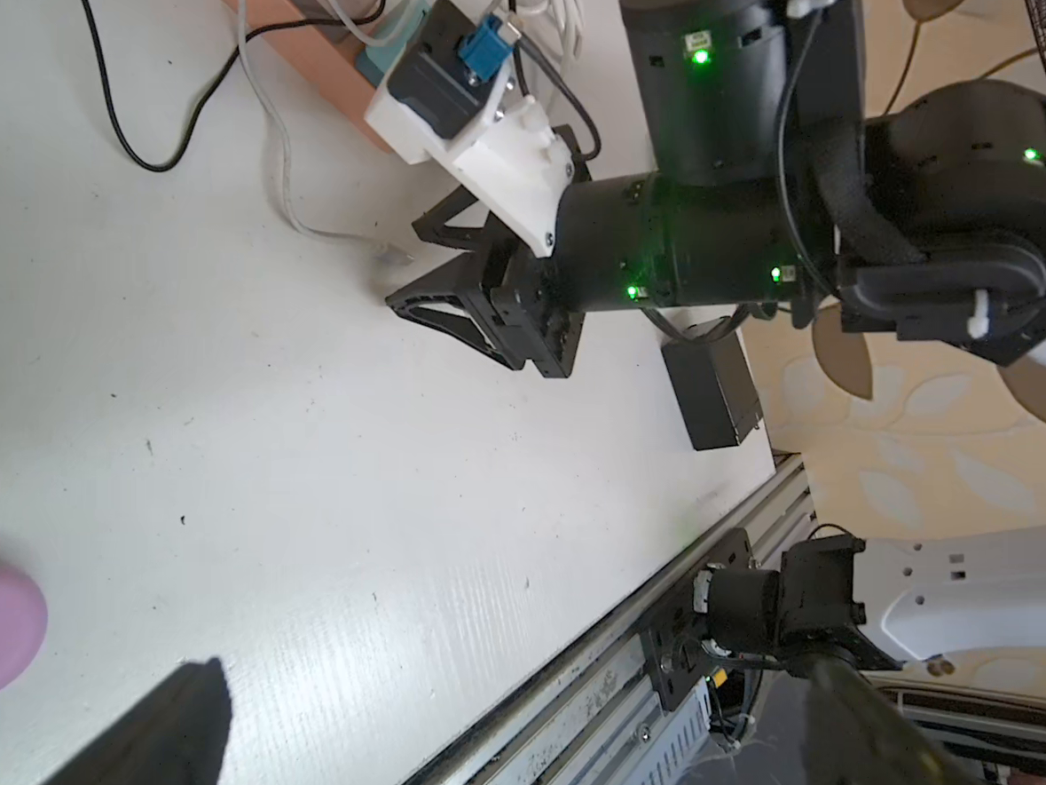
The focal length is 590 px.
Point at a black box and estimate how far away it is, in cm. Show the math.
Pixel: (709, 368)
Opposite edges: (699, 343), (733, 446)
Span in the image = √((733 - 699)² + (446 - 343)²) = 108 px
True span ≈ 9.3 cm
Distance = focal length × true span / span in the image = 590 × 9.3 / 108 = 50.8 cm
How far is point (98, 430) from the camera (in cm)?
23.7
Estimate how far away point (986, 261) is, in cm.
18.9
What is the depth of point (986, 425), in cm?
62.4
